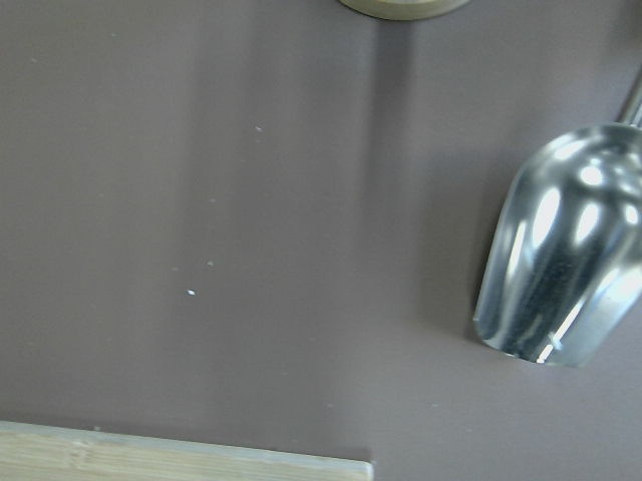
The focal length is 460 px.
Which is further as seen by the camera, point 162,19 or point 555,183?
point 162,19

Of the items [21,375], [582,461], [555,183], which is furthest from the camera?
[21,375]

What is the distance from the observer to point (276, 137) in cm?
31.5

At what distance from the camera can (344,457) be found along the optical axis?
302 millimetres

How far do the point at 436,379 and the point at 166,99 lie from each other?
262mm

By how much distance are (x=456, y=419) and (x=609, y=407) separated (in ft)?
0.316

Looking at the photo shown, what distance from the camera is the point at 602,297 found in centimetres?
27.3

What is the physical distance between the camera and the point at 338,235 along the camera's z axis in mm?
309

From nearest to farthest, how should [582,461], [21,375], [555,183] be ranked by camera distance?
1. [555,183]
2. [582,461]
3. [21,375]

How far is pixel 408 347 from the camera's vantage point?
0.995 ft

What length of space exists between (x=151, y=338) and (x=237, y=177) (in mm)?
123

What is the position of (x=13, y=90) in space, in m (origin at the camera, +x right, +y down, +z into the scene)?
(-0.219, -0.106, 0.328)

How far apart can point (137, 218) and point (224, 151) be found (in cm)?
7.5

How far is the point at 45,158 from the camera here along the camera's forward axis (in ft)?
1.064

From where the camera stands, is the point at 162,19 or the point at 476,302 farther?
the point at 162,19

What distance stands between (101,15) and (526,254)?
328mm

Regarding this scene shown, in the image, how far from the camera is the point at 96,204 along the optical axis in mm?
320

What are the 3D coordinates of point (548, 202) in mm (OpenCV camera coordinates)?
(134, -21, 275)

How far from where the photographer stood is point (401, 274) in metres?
0.305

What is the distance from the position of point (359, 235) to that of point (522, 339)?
120mm

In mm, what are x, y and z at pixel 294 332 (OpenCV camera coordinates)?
(-19, 62, 308)

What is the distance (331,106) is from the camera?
1.028 ft
